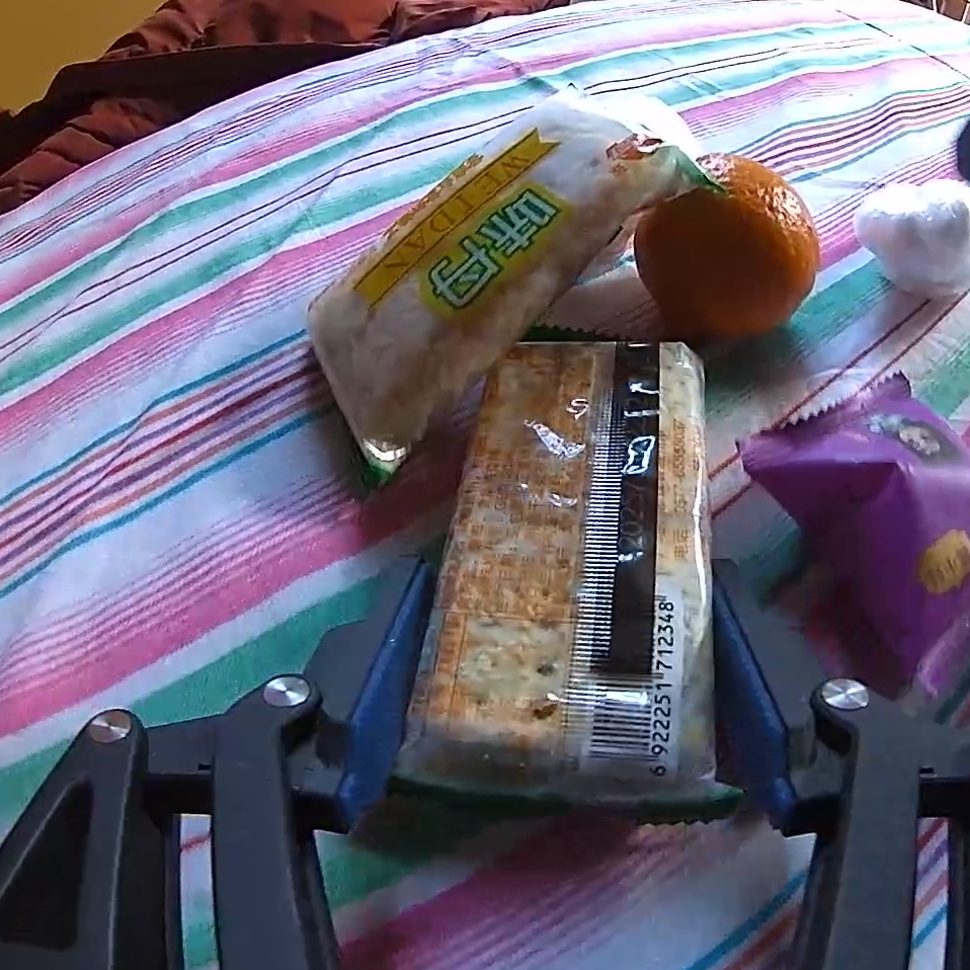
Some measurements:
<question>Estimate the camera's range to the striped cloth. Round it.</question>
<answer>That's 13 cm.</answer>
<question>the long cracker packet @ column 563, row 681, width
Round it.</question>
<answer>Around 5 cm across.</answer>
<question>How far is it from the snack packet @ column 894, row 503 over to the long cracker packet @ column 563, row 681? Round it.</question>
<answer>Best guess: 7 cm.</answer>
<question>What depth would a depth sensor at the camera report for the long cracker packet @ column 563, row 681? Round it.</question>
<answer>The camera is 9 cm from the long cracker packet @ column 563, row 681.</answer>
